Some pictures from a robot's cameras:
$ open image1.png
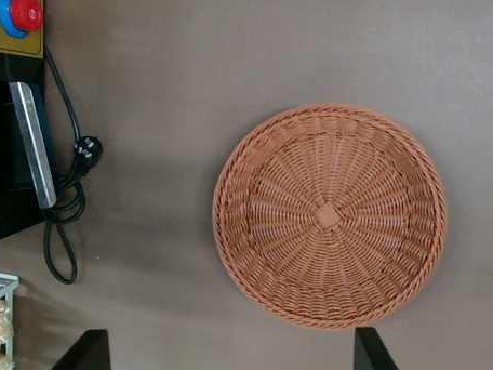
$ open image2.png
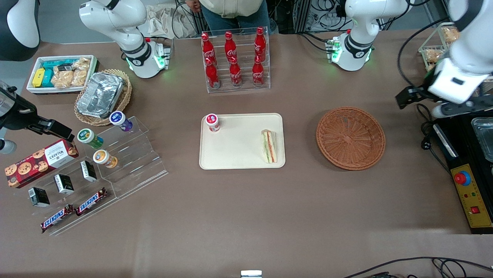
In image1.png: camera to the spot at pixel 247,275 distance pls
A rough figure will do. 57 centimeters
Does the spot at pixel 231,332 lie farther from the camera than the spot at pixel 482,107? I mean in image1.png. Yes
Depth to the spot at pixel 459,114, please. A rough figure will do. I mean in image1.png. 52 centimeters
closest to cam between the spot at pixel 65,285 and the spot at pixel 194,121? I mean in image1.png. The spot at pixel 194,121
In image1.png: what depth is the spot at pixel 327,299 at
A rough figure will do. 57 centimeters
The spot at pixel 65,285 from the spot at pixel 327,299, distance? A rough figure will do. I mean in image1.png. 41 centimeters
